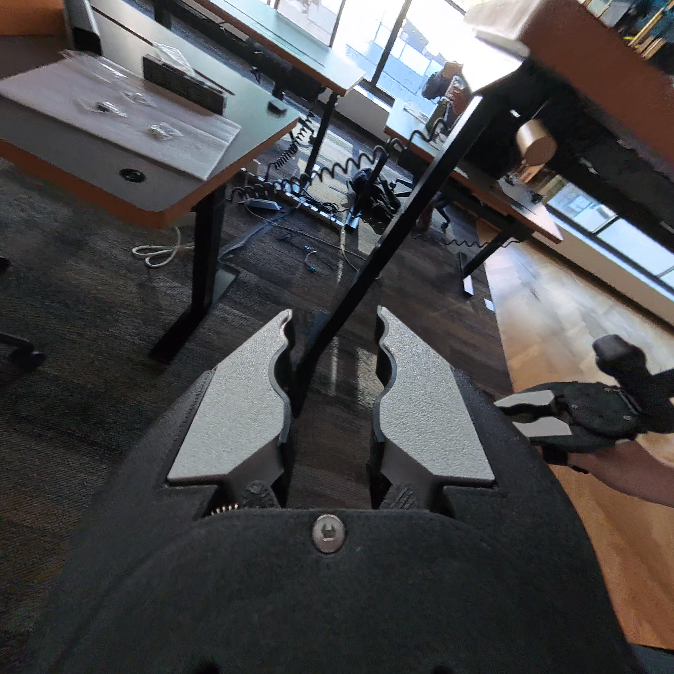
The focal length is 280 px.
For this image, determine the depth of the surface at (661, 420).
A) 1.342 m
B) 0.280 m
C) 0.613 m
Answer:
B
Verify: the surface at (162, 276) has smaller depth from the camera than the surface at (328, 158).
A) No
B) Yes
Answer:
B
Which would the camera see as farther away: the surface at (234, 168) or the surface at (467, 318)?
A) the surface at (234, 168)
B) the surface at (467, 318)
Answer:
B
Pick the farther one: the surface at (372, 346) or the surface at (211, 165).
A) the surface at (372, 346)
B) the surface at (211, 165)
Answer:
A
